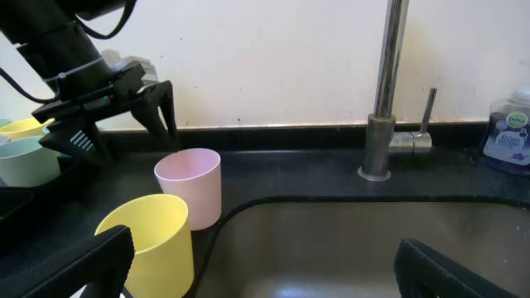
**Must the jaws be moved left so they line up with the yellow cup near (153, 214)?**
yep

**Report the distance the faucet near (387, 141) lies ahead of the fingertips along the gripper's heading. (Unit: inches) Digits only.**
11.2

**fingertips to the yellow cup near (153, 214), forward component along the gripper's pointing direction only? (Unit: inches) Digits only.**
5.3

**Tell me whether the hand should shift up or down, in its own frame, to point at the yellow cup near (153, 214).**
down

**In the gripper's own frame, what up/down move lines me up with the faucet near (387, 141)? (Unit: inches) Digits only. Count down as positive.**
3.8

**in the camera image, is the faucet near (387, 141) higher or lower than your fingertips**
higher

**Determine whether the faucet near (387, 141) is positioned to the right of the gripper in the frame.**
yep

